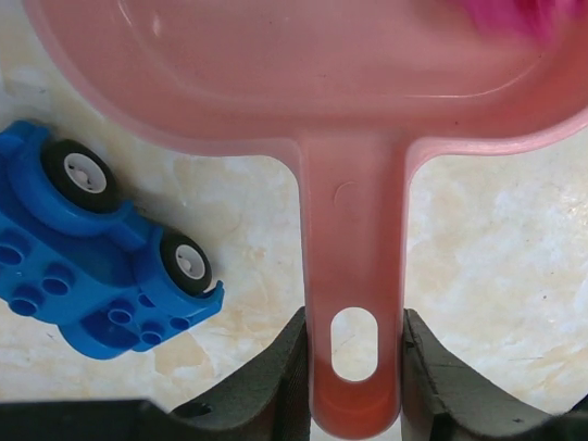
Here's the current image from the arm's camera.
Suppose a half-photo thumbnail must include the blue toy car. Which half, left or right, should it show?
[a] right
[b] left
b
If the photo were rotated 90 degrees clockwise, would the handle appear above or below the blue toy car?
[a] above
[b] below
b
